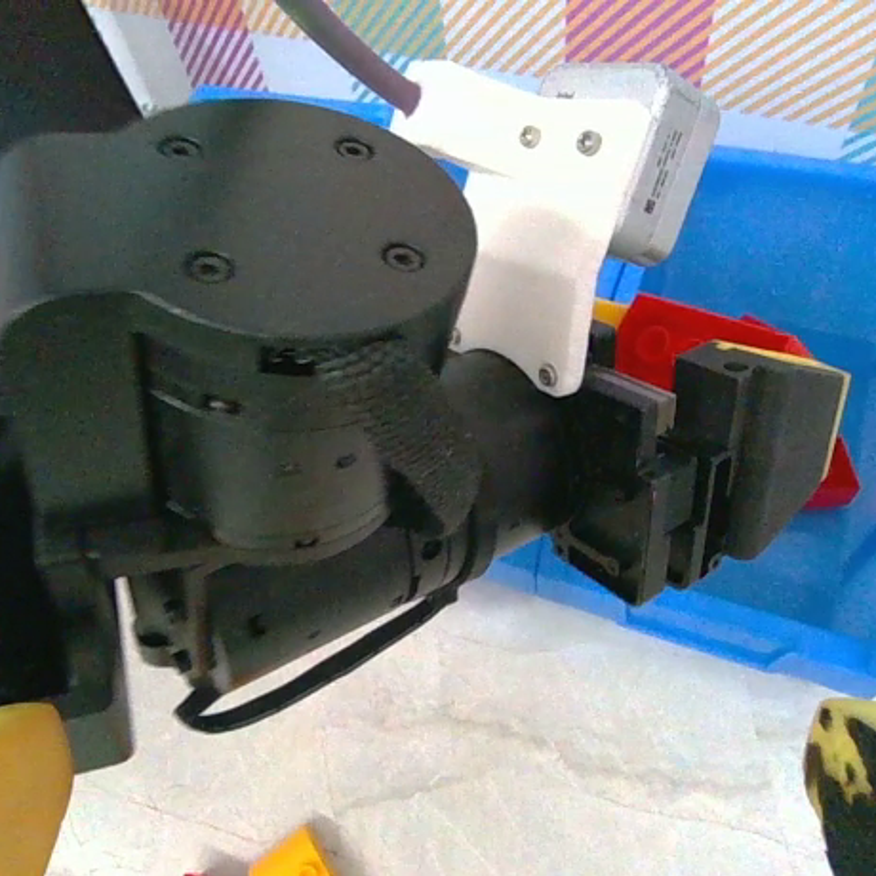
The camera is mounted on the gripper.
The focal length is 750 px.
<question>If someone wants the gripper to back off from the red lego at pixel x=657, y=328, which way, left or right, should they move it in the camera's view?</question>
<answer>left</answer>
<question>If this image were spun half a turn, would the gripper appear right of the red lego at pixel x=657, y=328?</question>
<answer>yes</answer>
